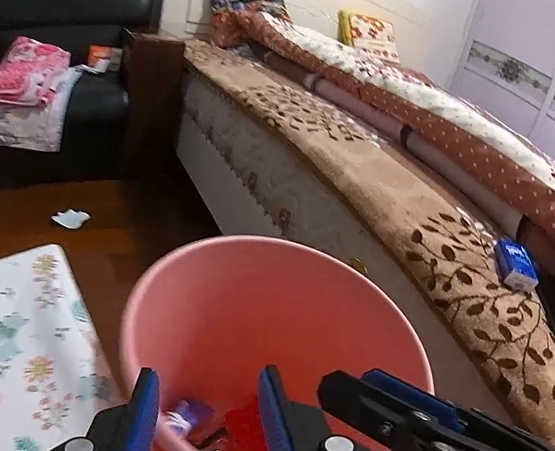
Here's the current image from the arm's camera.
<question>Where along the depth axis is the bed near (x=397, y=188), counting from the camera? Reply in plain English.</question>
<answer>59.3 cm from the camera.</answer>
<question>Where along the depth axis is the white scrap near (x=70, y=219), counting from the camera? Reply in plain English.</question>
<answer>104.8 cm from the camera.</answer>
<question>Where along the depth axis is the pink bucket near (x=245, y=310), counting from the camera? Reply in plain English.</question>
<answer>33.6 cm from the camera.</answer>
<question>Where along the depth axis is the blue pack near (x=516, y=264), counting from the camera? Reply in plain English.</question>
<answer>44.3 cm from the camera.</answer>
